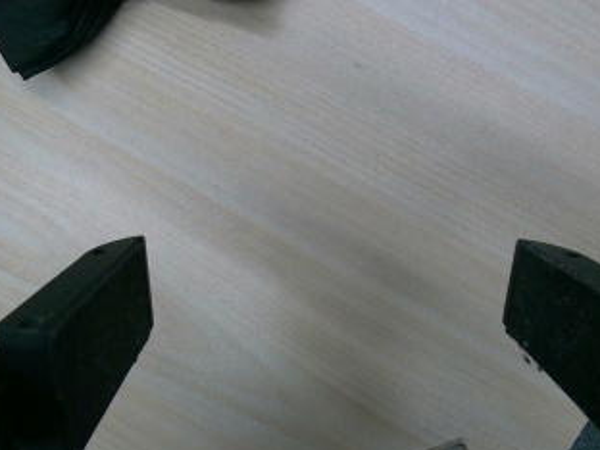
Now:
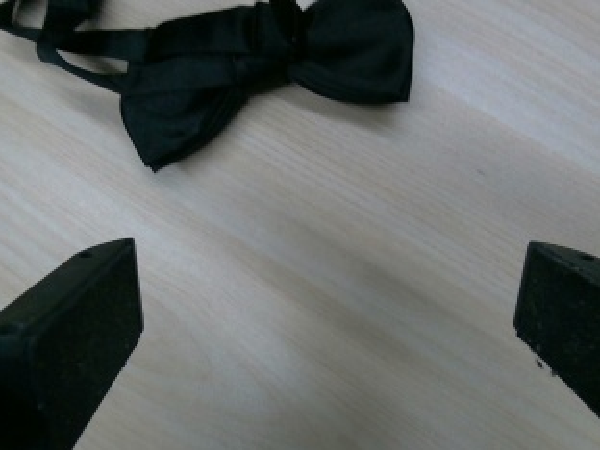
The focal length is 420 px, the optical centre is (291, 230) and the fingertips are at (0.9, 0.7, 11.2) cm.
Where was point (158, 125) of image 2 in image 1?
[21, 29]
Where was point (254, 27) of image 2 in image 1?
out of view
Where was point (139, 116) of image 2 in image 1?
[2, 21]
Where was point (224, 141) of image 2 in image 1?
[99, 48]
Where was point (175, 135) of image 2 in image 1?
[40, 38]
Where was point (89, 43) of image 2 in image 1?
out of view
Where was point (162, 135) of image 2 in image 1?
[25, 37]
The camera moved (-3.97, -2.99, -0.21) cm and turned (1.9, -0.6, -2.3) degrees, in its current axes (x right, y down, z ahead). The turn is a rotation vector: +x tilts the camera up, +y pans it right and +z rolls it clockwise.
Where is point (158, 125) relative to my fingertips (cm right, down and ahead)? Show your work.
In image 1: (21, 29)
Lens distortion: small
Without the rotation = (21, 29) rotated by (-1.9, 0.6, 2.3) degrees = (39, 37)
Parallax in x = 39 - 158 = -119 px
Pixels from centre = 39 - 291 = -252 px
Depth = (focal length * move right - pixels from centre * move ahead) / parallax = (420 * (-3.97) - (-252) * (-0.21)) / (-119) = (-1667.4 - 52.92) / (-119) = -1720.32 / (-119) = 14.5 cm
Right of the camera = (x - centre x) * depth / focal length = (158 - 291) * 14.5 / 420 = -4.6 cm
Down from the camera = (y - centre y) * depth / focal length = (125 - 230) * 14.5 / 420 = -3.6 cm
Offset = (right, down, depth) - fingertips = (-4.6, -3.6, 14.5) - (0.9, 0.7, 11.2) = (-5.5, -4.3, 3.3) cm
Between the fingers? no
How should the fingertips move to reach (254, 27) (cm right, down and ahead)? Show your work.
In image 1: out of view, so can't triangulate
Depth ~ 14.4 cm
Right of the camera = (x - centre x) * depth / focal length = (254 - 291) * 14.4 / 420 = -1.3 cm
Down from the camera = (y - centre y) * depth / focal length = (27 - 230) * 14.4 / 420 = -7.0 cm
Offset = (right, down, depth) - fingertips = (-1.3, -7.0, 14.4) - (0.9, 0.7, 11.2) = (-2.2, -7.7, 3.2) cm
Between the fingers? no
